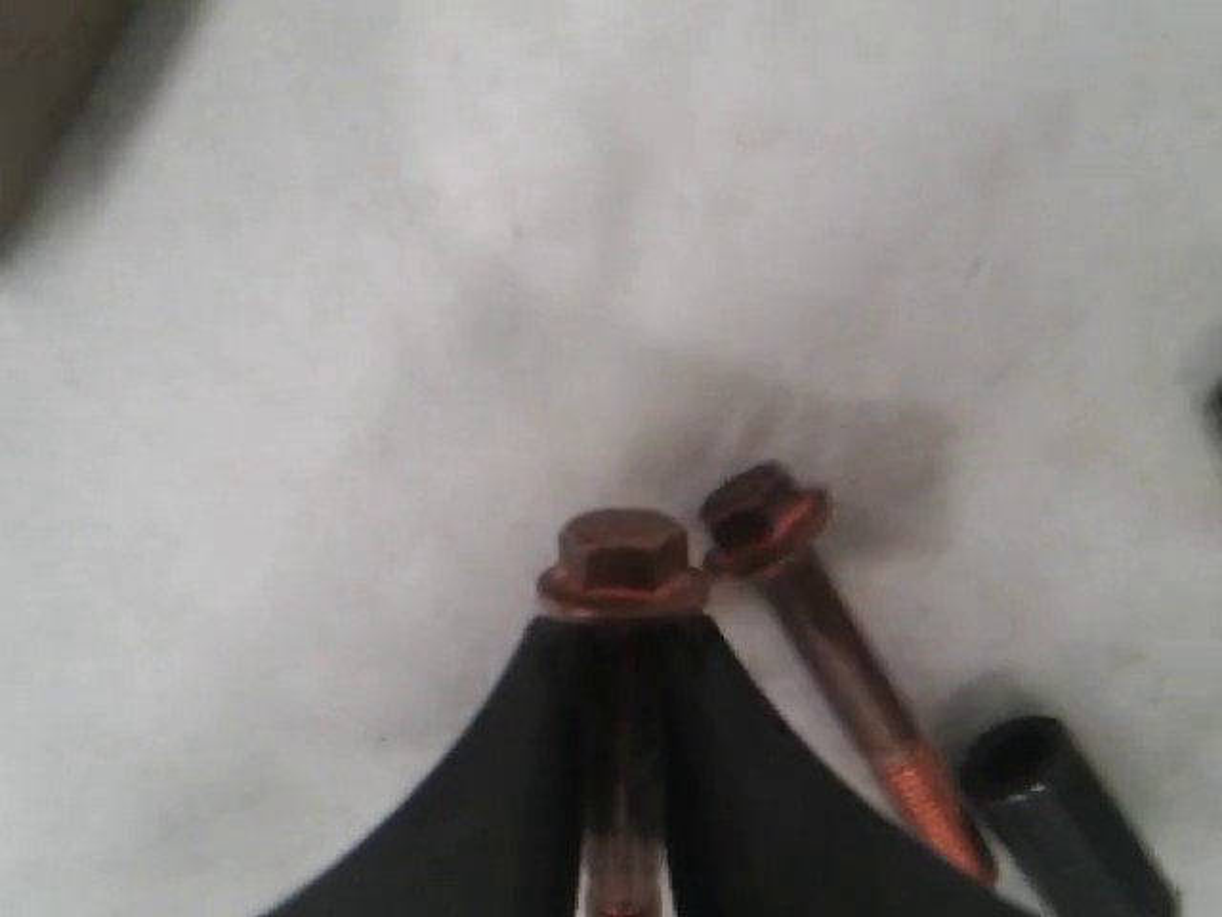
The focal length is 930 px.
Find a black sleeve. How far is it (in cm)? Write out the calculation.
Position in the image: (1064, 824)
Edges: (1019, 865), (1113, 802)
Size in pixels = √((1113 − 1019)² + (865 − 802)²) = 113 px
Real size ≈ 1.6 cm
Distance = focal length × real size / size in pixels = 930 × 1.6 / 113 = 13.2 cm
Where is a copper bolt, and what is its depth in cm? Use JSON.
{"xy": [615, 562], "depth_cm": 10.6}
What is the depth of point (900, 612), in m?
0.136
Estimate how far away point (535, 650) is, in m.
0.103
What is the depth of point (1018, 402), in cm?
13.4
